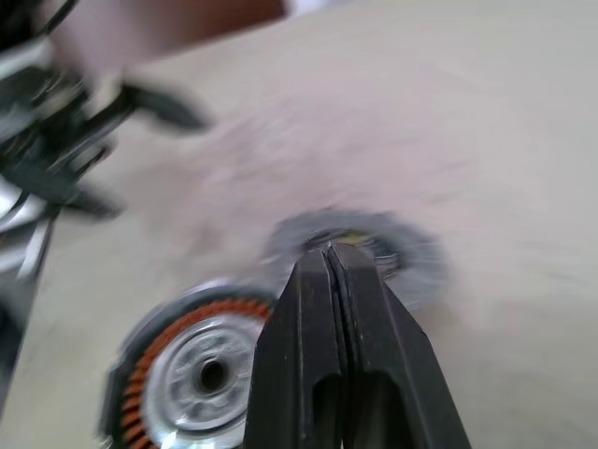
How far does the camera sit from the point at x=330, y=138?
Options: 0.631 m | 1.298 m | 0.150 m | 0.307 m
0.307 m
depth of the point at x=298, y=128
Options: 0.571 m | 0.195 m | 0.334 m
0.334 m
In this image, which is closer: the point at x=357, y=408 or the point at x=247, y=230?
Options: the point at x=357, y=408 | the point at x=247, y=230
the point at x=357, y=408
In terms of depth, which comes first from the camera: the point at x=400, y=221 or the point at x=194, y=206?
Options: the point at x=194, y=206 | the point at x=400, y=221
the point at x=400, y=221
